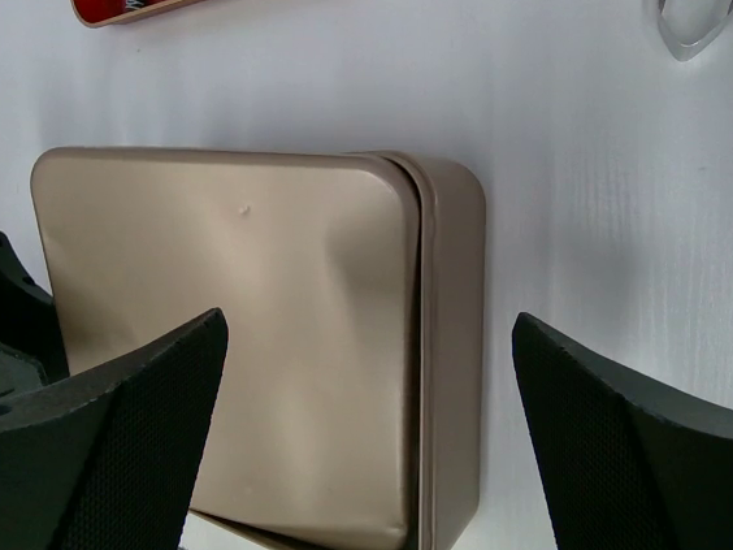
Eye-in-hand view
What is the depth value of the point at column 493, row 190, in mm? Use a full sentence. Looking through the camera, the point at column 493, row 190 is about 223 mm away.
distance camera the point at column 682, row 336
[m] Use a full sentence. From the viewpoint of this photo, the point at column 682, row 336 is 0.19 m away.
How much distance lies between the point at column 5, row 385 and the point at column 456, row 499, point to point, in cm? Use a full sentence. The distance from the point at column 5, row 385 to the point at column 456, row 499 is 20 cm.
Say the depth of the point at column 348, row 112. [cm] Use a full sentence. The point at column 348, row 112 sits 26 cm from the camera.
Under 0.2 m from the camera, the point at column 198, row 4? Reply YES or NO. NO
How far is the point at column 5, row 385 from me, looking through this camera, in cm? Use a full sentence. The point at column 5, row 385 sits 22 cm from the camera.
